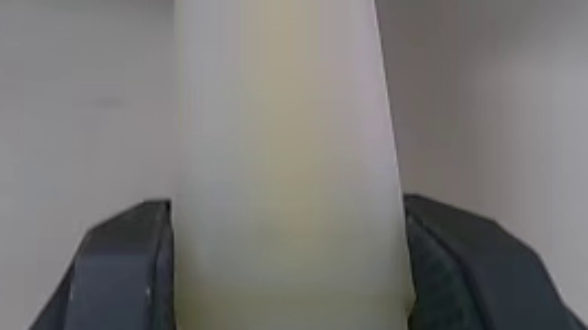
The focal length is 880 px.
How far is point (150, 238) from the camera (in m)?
0.077
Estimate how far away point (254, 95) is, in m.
0.092
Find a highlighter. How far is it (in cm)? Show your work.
Location: (282, 122)
Endpoints: (177, 51), (379, 46)
Apparent size = sqrt((379 - 177)^2 + (51 - 46)^2) = 202 px
Actual size: about 2.2 cm
Distance = focal length * actual size / apparent size = 880 * 2.2 / 202 = 9.6 cm
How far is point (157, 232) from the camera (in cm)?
8.0
